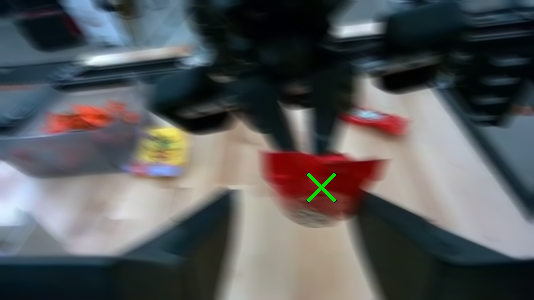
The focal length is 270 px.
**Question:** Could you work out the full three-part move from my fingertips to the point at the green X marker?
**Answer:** right by 0.8 cm / up by 1.2 cm / back by 1.4 cm

